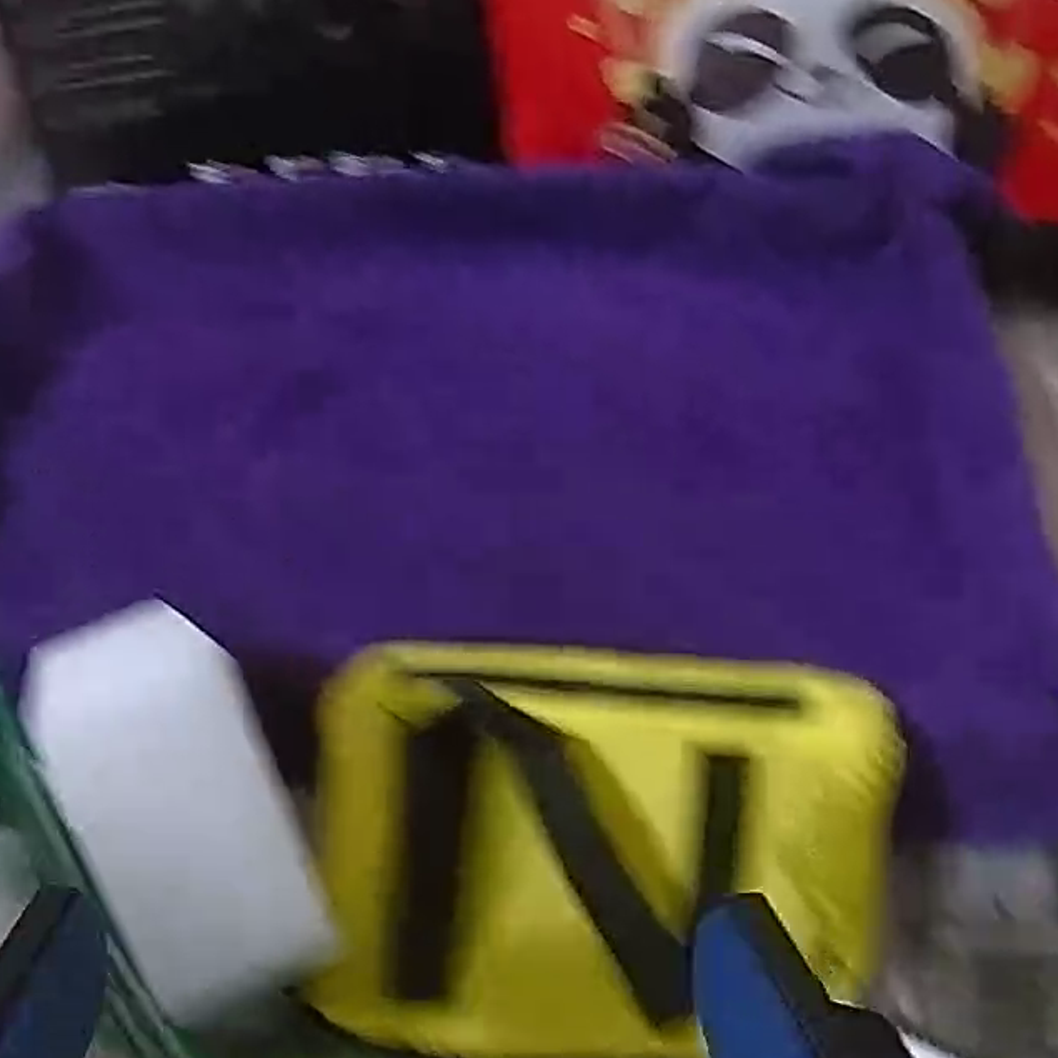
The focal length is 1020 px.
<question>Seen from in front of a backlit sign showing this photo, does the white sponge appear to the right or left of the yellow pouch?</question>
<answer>left</answer>
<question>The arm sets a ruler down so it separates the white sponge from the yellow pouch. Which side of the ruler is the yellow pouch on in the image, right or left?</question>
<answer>right</answer>
